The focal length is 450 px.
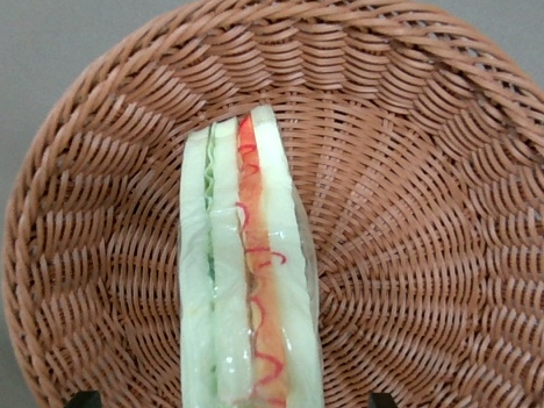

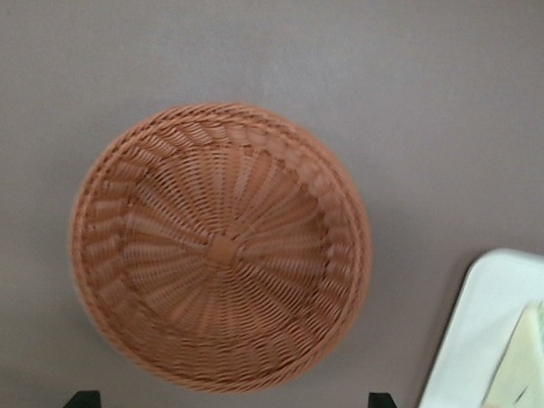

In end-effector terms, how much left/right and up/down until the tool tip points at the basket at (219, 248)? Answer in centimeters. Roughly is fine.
Lining up the fingers on the basket at (219, 248) means moving them 4 cm left and 1 cm up.
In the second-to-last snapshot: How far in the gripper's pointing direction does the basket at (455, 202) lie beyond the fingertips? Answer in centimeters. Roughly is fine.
The fingertips would draw even with the basket at (455, 202) after a forward move of 9 cm.
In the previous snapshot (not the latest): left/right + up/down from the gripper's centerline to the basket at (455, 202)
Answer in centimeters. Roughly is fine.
To center the basket at (455, 202) on the tool axis, the gripper moves 11 cm right and 7 cm up.
